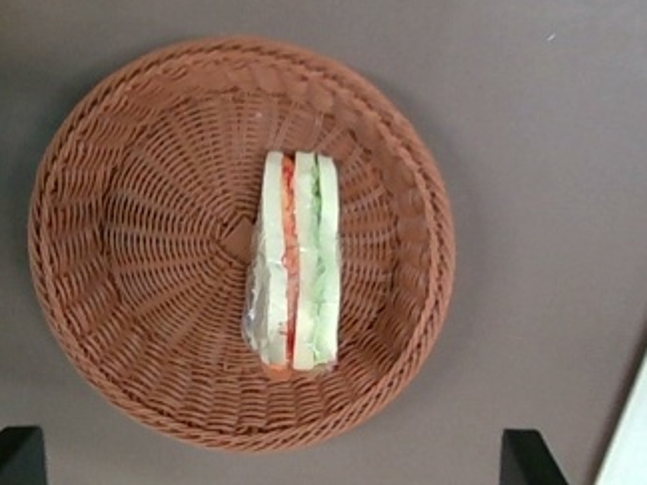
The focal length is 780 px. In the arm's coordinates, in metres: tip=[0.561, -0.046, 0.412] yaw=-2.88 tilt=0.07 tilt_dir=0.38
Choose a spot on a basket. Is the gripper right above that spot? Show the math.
Basket: pixel (132, 240)
Spot straight below the gripper: (357, 169)
Offset right in the image ≈ -0.167 m
Offset up in the image ≈ -0.053 m
Image right, in the arm's axes = (cos(yaw), sin(yaw)) = (cos(-2.88), sin(-2.88)) = (-0.966, -0.259)
Image up, in the arm's axes = (-sin(yaw), cos(yaw)) = (0.259, -0.966)
Move = offset right × image right + offset up × image up = -0.167 × (-0.966, -0.259) + (-0.053) × (0.259, -0.966) = (0.148, 0.094) m
Target = tip + move = (0.561, -0.046) + (0.148, 0.094) = (0.709, 0.048) m
Distance to move = √(0.148² + 0.094²) = 0.175 m
Lined up (within 0.02 m)? 0.175 ≥ 0.02, so no
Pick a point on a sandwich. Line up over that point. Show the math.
Sandwich: pixel (294, 260)
Spot straight below the gripper: (357, 169)
Offset right in the image ≈ -0.037 m
Offset up in the image ≈ -0.047 m
Image right, in the arm's axes = (cos(yaw), sin(yaw)) = (cos(-2.88), sin(-2.88)) = (-0.966, -0.259)
Image up, in the arm's axes = (-sin(yaw), cos(yaw)) = (0.259, -0.966)
Move = offset right × image right + offset up × image up = -0.037 × (-0.966, -0.259) + (-0.047) × (0.259, -0.966) = (0.024, 0.055) m
Target = tip + move = (0.561, -0.046) + (0.024, 0.055) = (0.585, 0.009) m
Distance to move = √(0.024² + 0.055²) = 0.060 m
Lined up before the move (within 0.02 m)? 0.060 ≥ 0.02, so no
